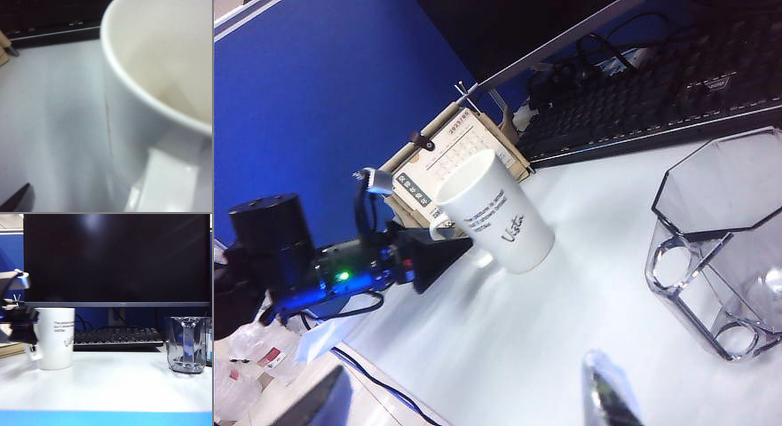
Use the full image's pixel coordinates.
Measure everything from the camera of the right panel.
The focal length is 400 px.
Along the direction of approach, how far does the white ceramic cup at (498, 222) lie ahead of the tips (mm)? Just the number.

279

